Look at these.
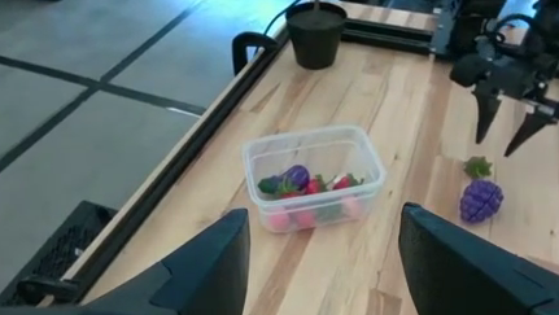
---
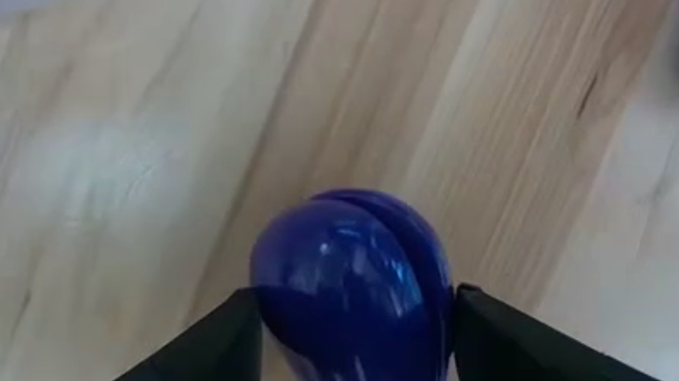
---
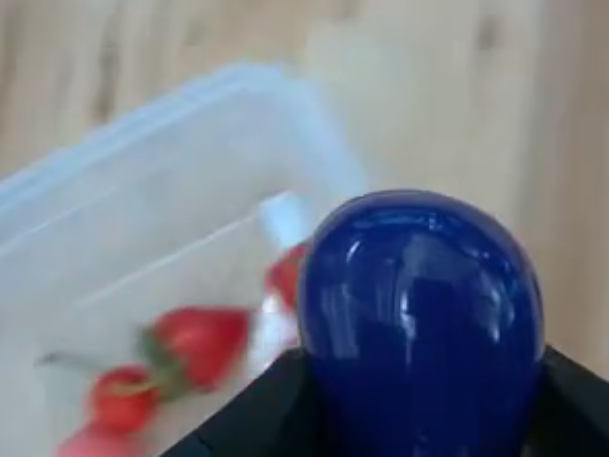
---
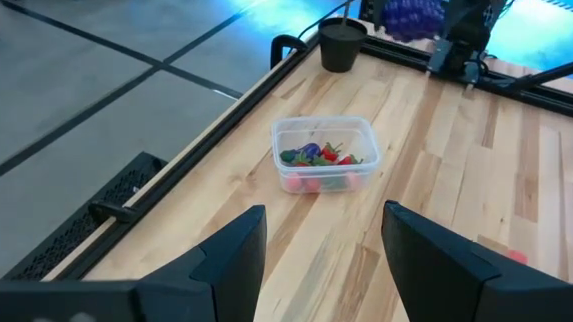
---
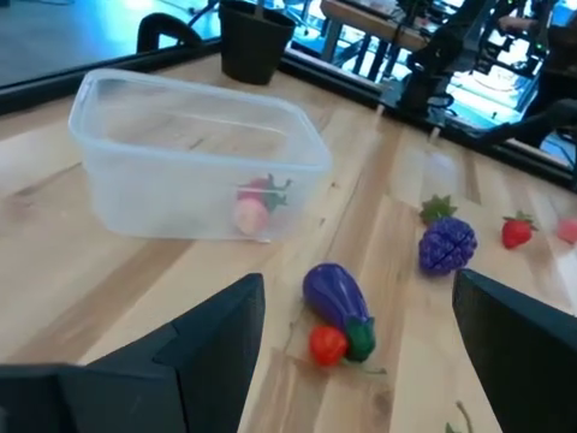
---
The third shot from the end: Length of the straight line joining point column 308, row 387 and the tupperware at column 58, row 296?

22.4 cm

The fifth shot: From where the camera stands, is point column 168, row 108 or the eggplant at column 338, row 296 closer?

the eggplant at column 338, row 296

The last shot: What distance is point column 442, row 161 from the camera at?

60.8 cm

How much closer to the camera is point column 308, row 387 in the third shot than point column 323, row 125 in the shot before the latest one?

49.7 cm

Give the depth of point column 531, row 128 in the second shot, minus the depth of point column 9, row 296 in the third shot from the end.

-16.3 cm

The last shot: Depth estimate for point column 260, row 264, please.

31.0 cm

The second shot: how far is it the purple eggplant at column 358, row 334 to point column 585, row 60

8.3 cm

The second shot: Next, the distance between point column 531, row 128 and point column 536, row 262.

3.1 cm

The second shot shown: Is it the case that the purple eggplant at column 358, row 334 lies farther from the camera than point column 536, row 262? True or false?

false

